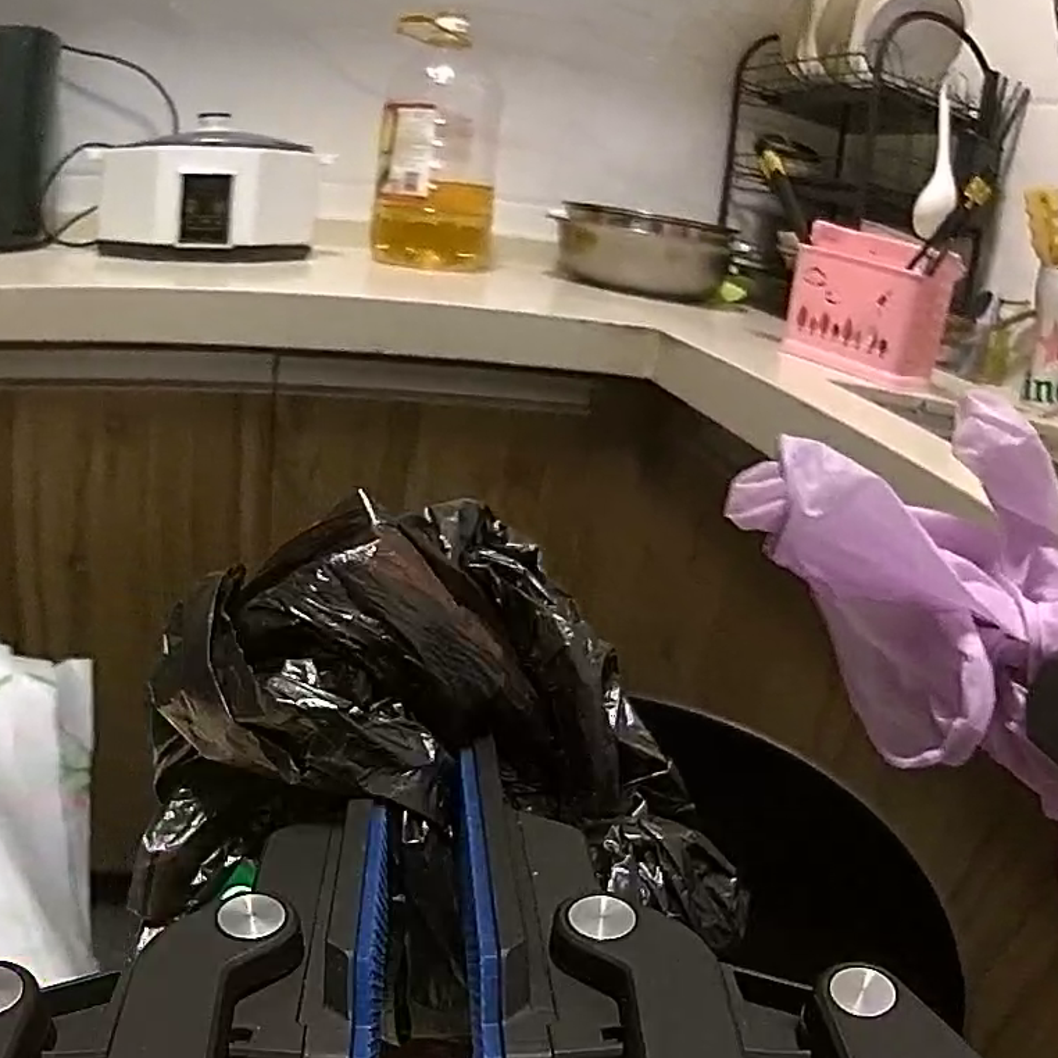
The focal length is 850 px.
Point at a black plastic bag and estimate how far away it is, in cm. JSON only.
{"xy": [338, 671], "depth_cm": 11.6}
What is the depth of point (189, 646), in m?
0.120
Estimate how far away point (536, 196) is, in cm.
122.1
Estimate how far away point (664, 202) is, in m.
1.253
